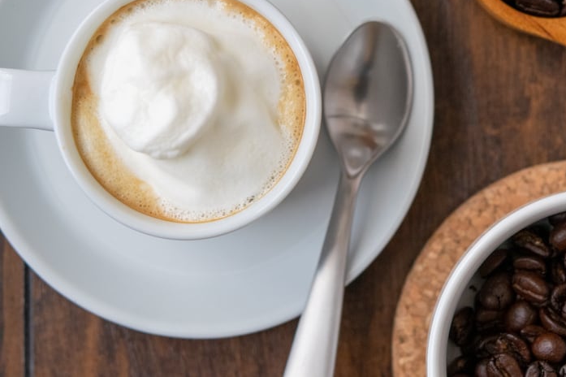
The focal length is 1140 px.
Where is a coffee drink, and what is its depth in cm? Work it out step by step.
Location: (187, 106)
Endpoints: (73, 93), (304, 119)
Apparent span = sqrt((304 - 73)^2 + (119 - 93)^2) = 232 px
Physical span: about 6.6 cm
Distance = focal length * physical span / apparent span = 1140 * 6.6 / 232 = 32.4 cm
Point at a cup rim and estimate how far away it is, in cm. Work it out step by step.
Location: (132, 214)
Endpoints: (52, 87), (317, 128)
Apparent span = sqrt((317 - 52)^2 + (128 - 87)^2) = 268 px
Physical span: about 7.6 cm
Distance = focal length * physical span / apparent span = 1140 * 7.6 / 268 = 32.3 cm
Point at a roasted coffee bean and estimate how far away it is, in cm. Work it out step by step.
Location: (504, 347)
Endpoints: (478, 344), (529, 350)
Apparent span = sqrt((529 - 478)^2 + (350 - 344)^2) = 51 px
Physical span: about 1.5 cm
Distance = focal length * physical span / apparent span = 1140 * 1.5 / 51 = 33.5 cm
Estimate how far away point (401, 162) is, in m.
0.345
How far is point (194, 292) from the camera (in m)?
0.350
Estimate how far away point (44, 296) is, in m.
0.371
